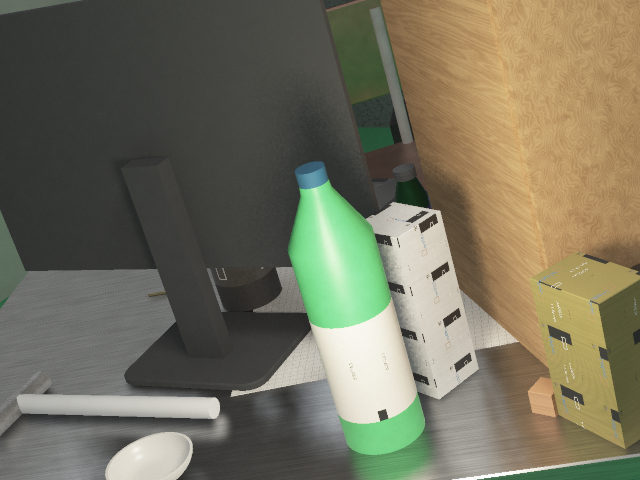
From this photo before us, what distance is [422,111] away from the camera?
4.426ft

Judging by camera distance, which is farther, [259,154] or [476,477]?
[259,154]

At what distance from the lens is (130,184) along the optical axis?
1.373 metres

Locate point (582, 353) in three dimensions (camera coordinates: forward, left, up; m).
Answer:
(1.081, -0.249, -0.108)

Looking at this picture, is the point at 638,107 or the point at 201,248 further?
the point at 201,248

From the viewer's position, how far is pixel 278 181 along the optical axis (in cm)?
130.4

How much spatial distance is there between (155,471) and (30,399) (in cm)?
27.3

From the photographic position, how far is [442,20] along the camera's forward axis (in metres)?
1.174

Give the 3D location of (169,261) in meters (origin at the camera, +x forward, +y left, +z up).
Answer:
(1.406, 0.186, -0.027)

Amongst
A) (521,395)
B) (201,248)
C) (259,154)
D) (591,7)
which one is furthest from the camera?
(201,248)

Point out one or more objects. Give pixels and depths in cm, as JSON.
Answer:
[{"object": "box", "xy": [593, 343], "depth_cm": 105.9}, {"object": "hammer", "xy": [100, 404], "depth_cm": 140.1}]

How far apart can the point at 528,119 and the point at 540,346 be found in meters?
0.285

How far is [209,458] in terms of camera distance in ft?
4.159

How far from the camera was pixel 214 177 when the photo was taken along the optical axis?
4.410 feet

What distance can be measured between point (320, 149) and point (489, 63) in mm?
240

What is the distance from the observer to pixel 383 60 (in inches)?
112.33

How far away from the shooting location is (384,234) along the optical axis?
1.187 metres

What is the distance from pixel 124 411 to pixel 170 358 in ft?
0.401
